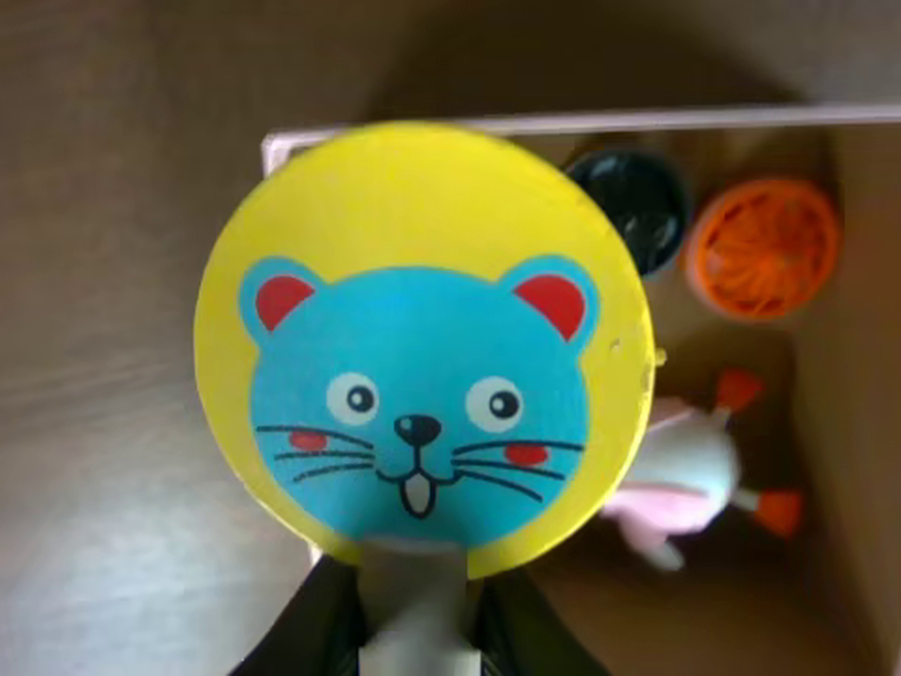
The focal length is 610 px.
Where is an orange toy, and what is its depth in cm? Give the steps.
Pixel: (764, 243)
Edges: (687, 249), (838, 249)
Size in pixels = 838 - 687 = 151 px
Actual size ≈ 5.4 cm
Distance from the camera = focal length * actual size / size in pixels = 610 * 5.4 / 151 = 21.8 cm
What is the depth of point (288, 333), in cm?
7.3
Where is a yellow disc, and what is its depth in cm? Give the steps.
Pixel: (427, 337)
Edges: (401, 540), (450, 128)
Size in pixels = sqrt((450 - 401)^2 + (540 - 128)^2) = 415 px
Actual size ≈ 5.0 cm
Distance from the camera = focal length * actual size / size in pixels = 610 * 5.0 / 415 = 7.3 cm
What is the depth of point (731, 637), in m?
0.221
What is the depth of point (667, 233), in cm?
22.2
